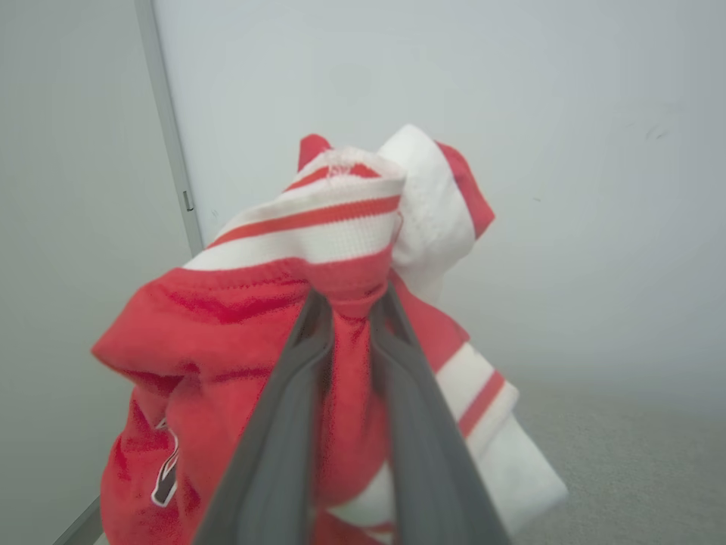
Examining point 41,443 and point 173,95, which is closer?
point 41,443

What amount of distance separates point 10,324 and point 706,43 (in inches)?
32.26

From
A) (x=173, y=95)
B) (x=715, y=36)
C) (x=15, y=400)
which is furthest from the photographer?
(x=173, y=95)

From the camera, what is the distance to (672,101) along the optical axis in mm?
383

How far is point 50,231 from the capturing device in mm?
435

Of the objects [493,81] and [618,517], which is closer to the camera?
[618,517]

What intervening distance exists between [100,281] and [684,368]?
80.8 cm

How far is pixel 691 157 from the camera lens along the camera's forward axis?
15.60 inches

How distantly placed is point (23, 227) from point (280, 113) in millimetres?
360

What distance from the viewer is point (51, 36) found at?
1.308 ft

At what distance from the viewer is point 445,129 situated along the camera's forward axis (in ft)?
1.595

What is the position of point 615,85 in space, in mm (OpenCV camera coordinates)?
(285, -211, 398)

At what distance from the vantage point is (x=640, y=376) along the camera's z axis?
1.694ft

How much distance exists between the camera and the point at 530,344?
56.2 cm

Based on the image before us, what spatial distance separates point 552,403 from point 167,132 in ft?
2.096

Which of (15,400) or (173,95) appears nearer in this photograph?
(15,400)

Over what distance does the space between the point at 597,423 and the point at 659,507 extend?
3.53 inches

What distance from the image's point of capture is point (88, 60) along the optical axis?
0.436m

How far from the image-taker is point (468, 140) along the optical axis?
48.0cm

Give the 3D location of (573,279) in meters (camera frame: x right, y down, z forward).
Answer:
(0.288, 0.010, 0.498)

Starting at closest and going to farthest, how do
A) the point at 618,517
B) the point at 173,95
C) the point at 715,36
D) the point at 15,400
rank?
the point at 618,517 → the point at 715,36 → the point at 15,400 → the point at 173,95

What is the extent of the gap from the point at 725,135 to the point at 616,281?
0.201 m

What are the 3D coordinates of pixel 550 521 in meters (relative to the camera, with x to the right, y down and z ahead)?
(0.142, 0.188, 0.275)
